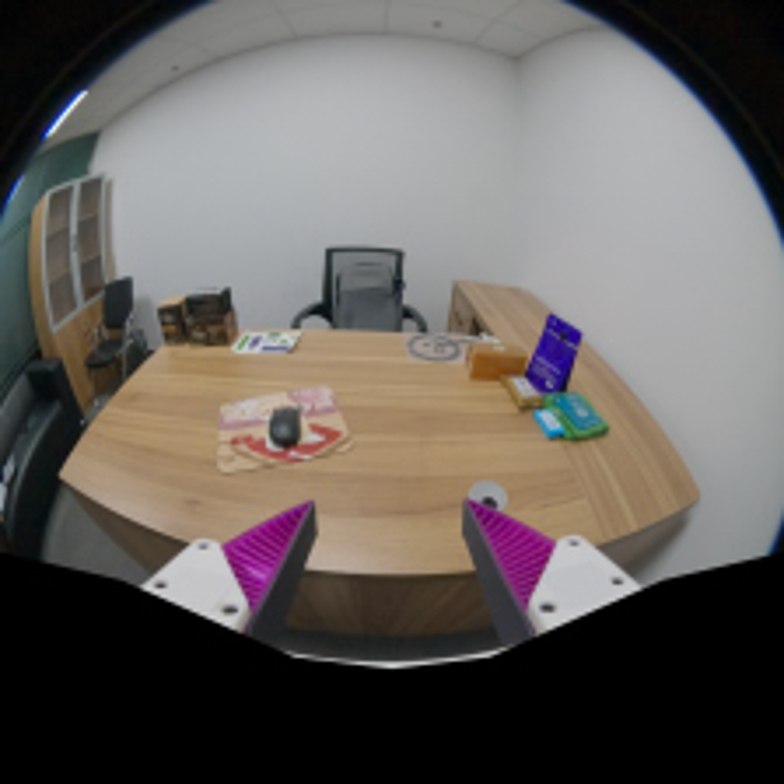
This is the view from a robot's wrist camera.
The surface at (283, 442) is 1.6 cm above the table.
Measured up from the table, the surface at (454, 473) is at 0.0 cm.
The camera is 41.3 cm above the table.
